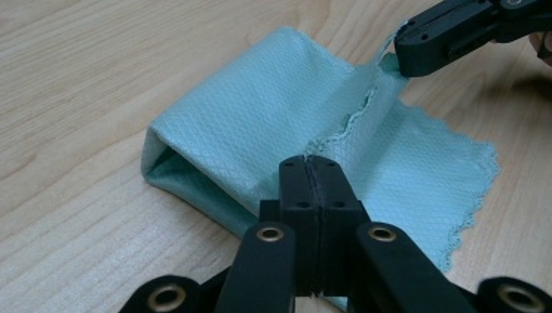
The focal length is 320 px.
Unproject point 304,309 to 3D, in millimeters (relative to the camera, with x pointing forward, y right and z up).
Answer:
(115, 10, -55)

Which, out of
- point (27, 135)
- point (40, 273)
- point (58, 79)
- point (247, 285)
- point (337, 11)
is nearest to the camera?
point (247, 285)

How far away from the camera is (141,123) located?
152 millimetres

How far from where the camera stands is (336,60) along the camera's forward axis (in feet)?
0.610

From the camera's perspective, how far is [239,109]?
12.4cm

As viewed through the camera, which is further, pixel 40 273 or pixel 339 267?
pixel 40 273

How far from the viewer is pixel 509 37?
144mm

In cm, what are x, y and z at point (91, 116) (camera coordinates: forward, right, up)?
(15.0, -8.7, 1.9)

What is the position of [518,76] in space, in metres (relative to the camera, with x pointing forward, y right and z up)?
(0.230, 0.173, 0.057)

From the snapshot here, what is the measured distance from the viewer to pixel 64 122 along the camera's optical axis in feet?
0.480

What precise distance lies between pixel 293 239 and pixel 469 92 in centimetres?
19.5

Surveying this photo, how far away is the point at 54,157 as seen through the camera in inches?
5.31

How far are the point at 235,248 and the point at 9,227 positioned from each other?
0.082 m

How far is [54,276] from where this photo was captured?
108 millimetres

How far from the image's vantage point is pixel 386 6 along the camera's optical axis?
10.19 inches

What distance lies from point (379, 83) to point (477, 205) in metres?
0.077

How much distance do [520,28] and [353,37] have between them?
0.103m

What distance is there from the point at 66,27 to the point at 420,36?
191 millimetres

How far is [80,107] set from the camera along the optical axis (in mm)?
153

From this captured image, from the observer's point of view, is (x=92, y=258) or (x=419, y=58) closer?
(x=92, y=258)

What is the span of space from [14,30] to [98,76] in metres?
0.059

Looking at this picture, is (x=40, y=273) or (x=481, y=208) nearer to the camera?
(x=40, y=273)

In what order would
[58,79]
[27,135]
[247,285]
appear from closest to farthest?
[247,285], [27,135], [58,79]
